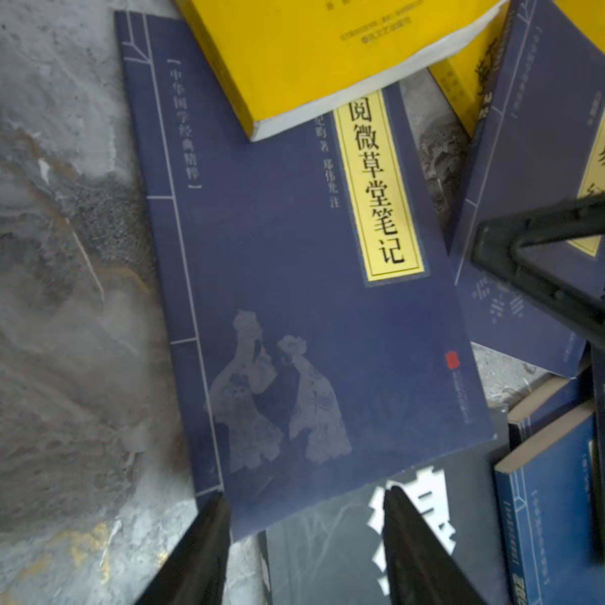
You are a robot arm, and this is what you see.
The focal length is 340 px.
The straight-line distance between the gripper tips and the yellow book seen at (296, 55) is 6.1 inches.
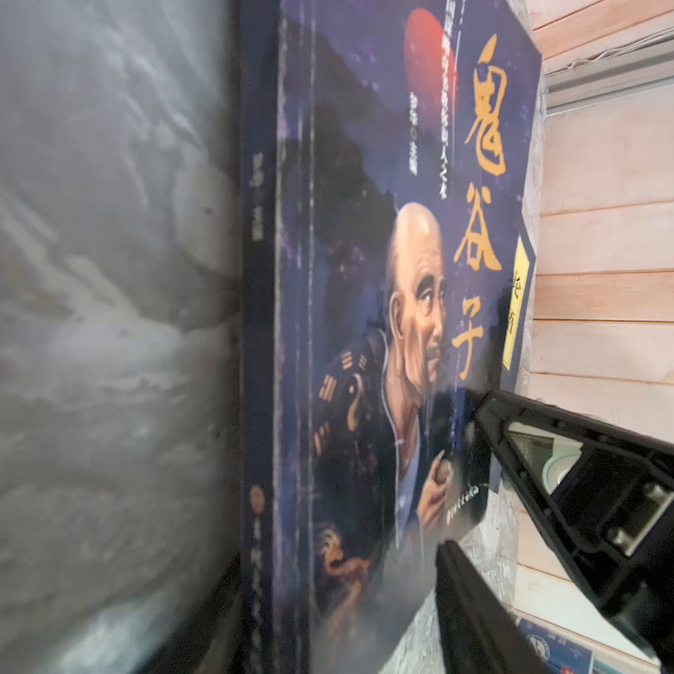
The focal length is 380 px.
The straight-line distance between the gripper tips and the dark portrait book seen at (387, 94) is 4.4 inches.
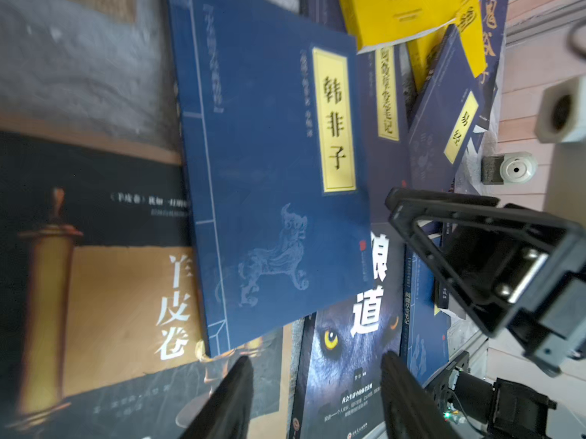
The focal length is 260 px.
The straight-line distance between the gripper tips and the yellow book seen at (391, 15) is 10.6 inches.
